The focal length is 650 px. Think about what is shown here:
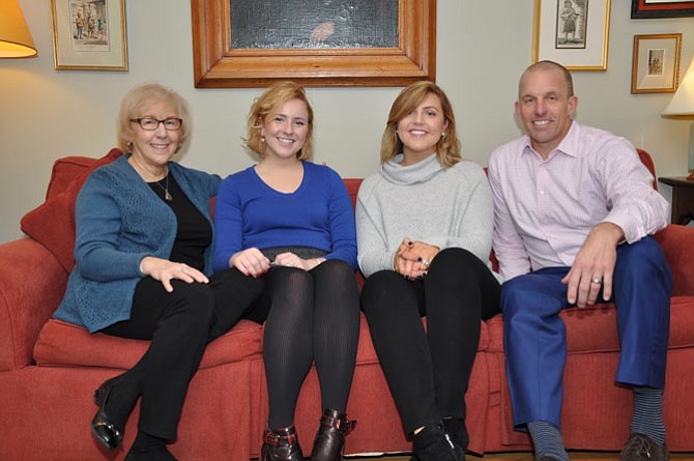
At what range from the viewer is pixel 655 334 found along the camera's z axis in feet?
5.47

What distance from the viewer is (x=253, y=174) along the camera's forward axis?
83.8 inches

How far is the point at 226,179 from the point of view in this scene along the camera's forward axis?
215 centimetres

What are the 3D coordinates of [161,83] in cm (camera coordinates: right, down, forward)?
(-76, -60, 267)

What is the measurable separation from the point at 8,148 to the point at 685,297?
2572mm

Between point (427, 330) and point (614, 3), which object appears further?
point (614, 3)

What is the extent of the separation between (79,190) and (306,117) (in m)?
0.74

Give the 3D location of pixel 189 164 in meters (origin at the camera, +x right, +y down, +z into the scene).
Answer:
(-0.66, -0.28, 2.72)

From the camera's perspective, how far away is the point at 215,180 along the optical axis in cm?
225

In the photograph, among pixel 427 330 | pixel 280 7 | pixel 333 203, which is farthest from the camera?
pixel 280 7

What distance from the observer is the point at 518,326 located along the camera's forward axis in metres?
1.72

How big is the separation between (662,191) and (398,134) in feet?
4.39

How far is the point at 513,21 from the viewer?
2684mm

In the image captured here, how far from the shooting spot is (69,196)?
6.62 ft

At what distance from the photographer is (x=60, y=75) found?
8.75 ft

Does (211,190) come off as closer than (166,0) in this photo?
Yes

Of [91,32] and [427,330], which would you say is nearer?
[427,330]

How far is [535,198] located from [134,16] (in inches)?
68.0

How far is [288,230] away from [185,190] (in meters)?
0.35

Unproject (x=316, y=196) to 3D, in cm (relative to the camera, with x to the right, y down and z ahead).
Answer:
(-10, -11, 210)

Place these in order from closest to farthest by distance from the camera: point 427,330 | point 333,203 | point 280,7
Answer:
point 427,330, point 333,203, point 280,7

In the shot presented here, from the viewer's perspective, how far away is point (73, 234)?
2.00 metres

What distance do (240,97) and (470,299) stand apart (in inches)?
55.8
